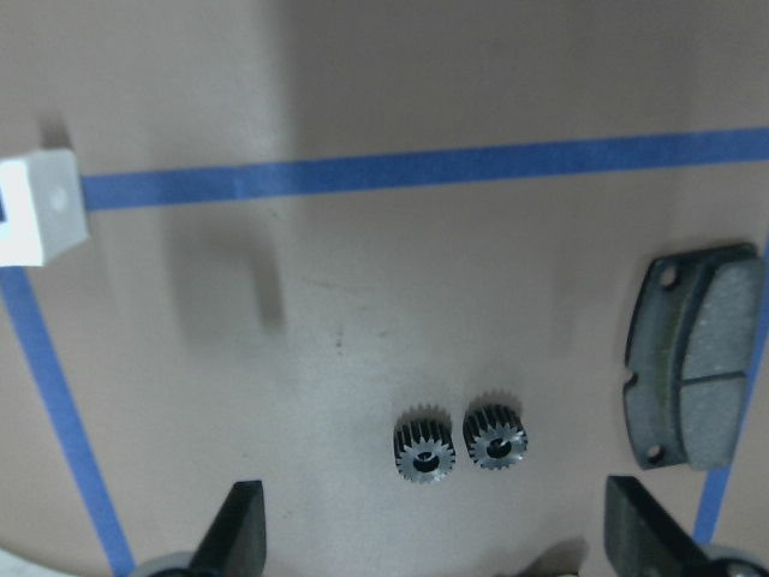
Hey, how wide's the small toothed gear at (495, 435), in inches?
0.8 in.
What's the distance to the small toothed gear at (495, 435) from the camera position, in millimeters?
196 mm.
